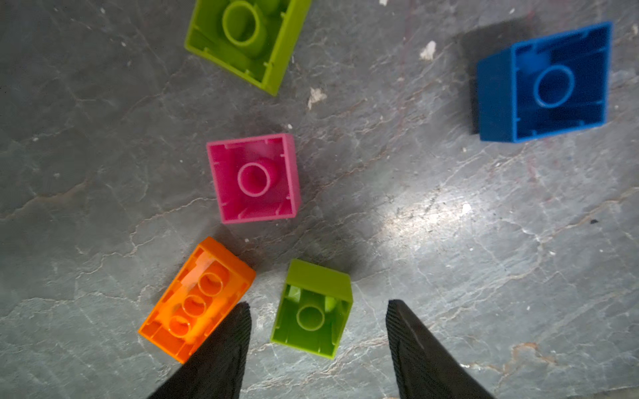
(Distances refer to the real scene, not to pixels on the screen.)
the point at (241, 128) to the point at (331, 269) dist: 7.9 centimeters
the point at (66, 36) range from camera: 10.2 centimeters
the point at (331, 269) camera range: 11.5 centimeters
the point at (574, 154) camera range: 10.3 centimeters
the point at (354, 117) depth (from camera): 10.4 centimeters
Distance (the point at (262, 112), the point at (574, 154)): 14.6 centimeters
distance from camera to the point at (241, 128): 10.7 centimeters
